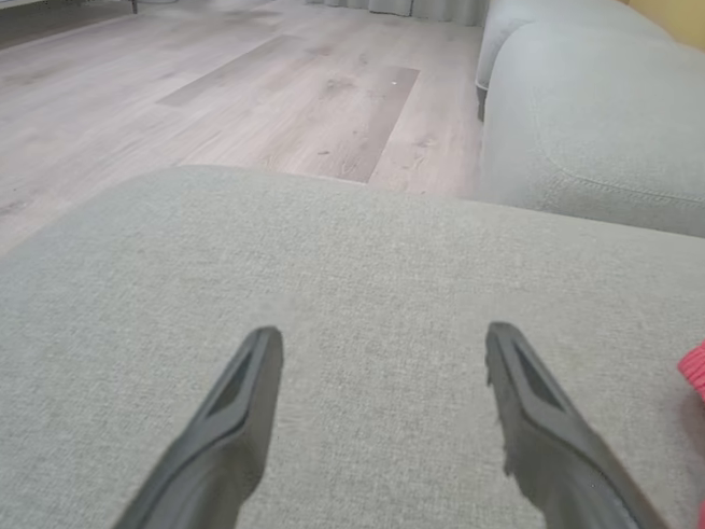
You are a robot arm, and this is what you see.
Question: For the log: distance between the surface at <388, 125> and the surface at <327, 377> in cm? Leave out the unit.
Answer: 151

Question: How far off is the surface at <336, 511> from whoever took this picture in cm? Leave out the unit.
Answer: 19

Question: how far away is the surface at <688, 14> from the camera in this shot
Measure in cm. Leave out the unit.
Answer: 164

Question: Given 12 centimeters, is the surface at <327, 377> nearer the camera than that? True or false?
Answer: false

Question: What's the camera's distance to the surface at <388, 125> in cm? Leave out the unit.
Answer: 167

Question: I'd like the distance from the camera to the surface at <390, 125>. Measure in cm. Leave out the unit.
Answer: 167

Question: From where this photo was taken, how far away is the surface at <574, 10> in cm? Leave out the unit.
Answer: 171

